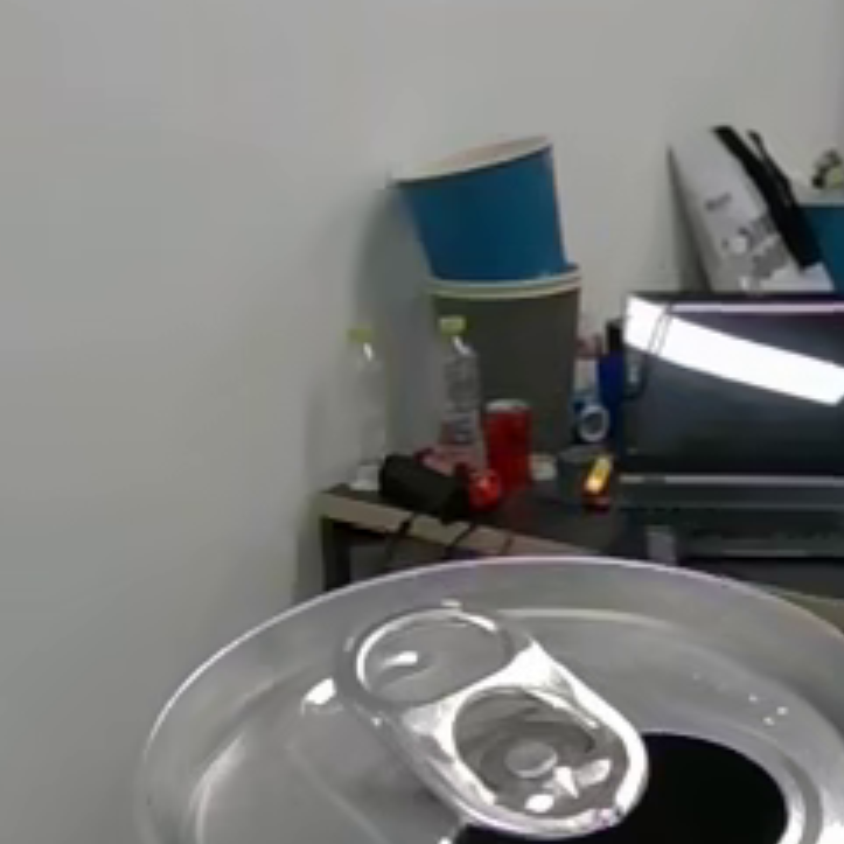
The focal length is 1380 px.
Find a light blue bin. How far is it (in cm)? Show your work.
Location: (492, 211)
Edges: (417, 228), (559, 204)
Span in pixels = √((559 - 417)² + (228 - 204)²) = 144 px
Real span ≈ 18.0 cm
Depth = focal length · real span / span in pixels = 1380 · 18.0 / 144 = 172.5 cm
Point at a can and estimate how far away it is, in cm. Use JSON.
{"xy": [502, 429], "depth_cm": 167.5}
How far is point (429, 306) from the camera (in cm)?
184.0
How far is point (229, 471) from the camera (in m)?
1.602
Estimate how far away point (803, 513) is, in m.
1.539
